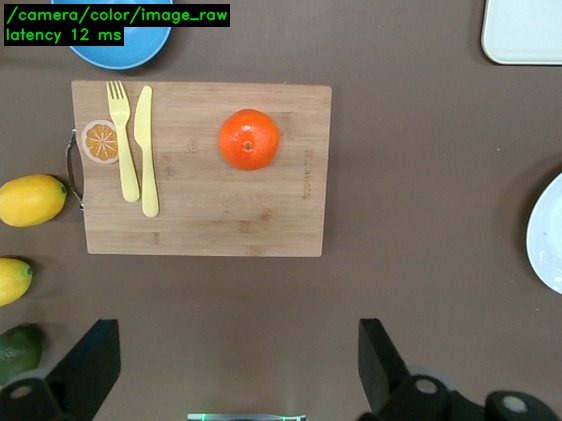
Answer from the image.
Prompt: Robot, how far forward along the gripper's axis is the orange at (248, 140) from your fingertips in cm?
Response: approx. 32.3 cm

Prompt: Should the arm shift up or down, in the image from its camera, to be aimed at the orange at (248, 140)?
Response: up

